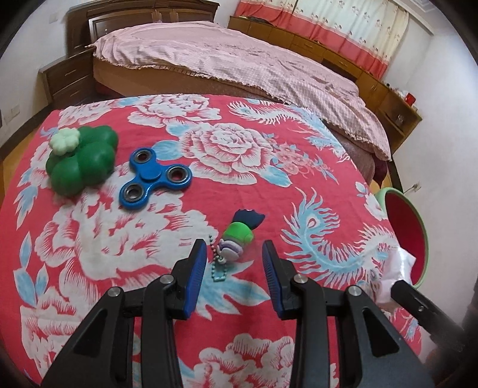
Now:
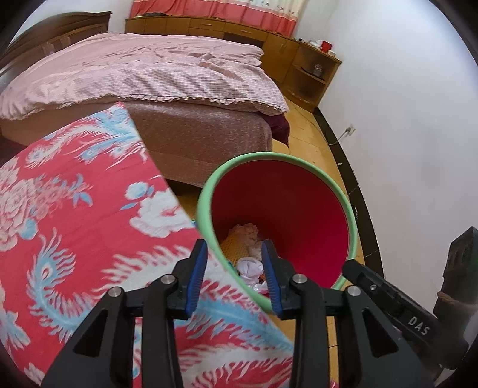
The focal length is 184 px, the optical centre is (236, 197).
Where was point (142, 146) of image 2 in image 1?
[349, 157]
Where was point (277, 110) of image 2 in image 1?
[385, 157]
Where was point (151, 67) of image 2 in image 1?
[294, 79]
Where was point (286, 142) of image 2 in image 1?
[380, 184]
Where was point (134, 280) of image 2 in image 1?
[373, 240]
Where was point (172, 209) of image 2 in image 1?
[379, 206]
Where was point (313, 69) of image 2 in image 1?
[396, 119]
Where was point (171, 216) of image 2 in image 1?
[379, 210]
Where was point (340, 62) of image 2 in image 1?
[420, 118]
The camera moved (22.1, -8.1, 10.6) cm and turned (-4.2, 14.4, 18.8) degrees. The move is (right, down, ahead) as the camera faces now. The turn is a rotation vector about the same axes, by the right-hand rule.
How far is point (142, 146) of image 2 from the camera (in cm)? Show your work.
Match in image 1: (349, 157)
Lens distortion: too large to triangulate
Depth by eye: about 21.5 cm
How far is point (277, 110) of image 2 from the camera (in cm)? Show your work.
Match in image 1: (385, 157)
Lens distortion: too large to triangulate
Depth by eye: about 52.2 cm
